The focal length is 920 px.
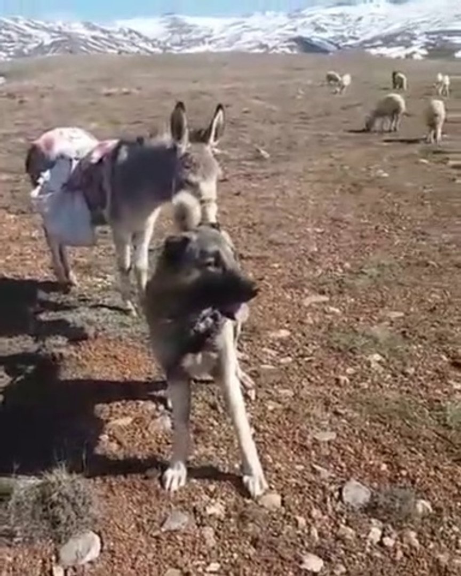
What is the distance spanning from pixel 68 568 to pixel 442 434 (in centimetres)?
189

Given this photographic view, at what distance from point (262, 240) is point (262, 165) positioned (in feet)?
17.5

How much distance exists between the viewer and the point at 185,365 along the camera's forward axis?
12.7 feet

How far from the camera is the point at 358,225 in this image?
863cm

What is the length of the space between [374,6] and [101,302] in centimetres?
5045

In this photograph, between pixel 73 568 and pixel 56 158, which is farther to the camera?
pixel 56 158

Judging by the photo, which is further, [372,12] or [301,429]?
[372,12]

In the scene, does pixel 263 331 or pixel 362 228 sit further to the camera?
pixel 362 228

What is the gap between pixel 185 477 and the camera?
157 inches

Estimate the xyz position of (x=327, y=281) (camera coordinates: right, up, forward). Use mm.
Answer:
(703, 48, 6668)

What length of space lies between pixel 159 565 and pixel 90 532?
331mm

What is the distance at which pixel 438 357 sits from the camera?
5.28 metres

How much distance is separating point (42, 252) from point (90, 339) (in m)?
2.23

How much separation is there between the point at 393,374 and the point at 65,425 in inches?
70.5

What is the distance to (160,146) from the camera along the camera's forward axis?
5.79m

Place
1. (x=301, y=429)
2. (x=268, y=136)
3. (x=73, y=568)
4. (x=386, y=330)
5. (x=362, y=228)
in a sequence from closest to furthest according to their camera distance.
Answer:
(x=73, y=568), (x=301, y=429), (x=386, y=330), (x=362, y=228), (x=268, y=136)

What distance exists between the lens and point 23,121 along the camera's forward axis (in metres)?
21.3

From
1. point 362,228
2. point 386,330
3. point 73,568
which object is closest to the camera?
point 73,568

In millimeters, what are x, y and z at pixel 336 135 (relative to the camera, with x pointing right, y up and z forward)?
(2066, 2971, 18016)

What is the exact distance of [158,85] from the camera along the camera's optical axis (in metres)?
39.5

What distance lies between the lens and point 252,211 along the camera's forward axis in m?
9.28

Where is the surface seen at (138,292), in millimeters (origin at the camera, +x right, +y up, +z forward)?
(-610, -27, 6117)

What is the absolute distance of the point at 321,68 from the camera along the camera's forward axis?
5422cm
